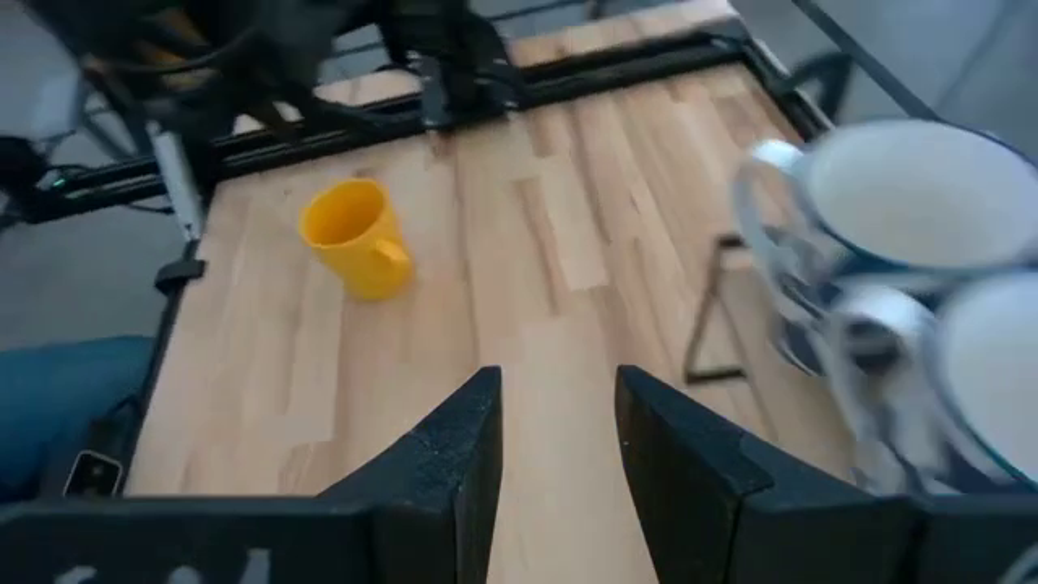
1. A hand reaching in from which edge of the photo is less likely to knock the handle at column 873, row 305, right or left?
left
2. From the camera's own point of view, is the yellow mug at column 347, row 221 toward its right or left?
left
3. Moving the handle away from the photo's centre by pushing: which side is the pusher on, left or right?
left
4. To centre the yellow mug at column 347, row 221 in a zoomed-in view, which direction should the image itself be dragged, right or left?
right
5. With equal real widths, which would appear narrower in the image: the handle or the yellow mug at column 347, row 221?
the yellow mug
